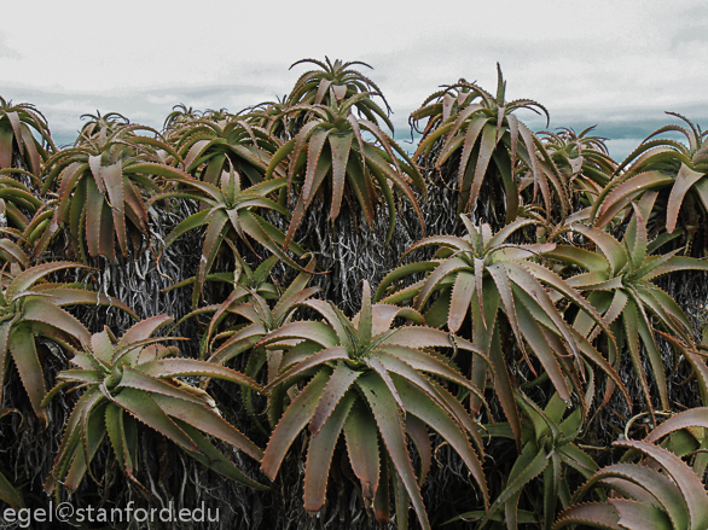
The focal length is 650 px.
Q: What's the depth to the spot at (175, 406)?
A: 1.74 metres, roughly.
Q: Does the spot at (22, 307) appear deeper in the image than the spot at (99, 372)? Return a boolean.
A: True
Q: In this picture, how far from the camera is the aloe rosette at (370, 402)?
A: Looks like 1.56 metres.
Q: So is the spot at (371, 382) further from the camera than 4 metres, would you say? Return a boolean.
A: False
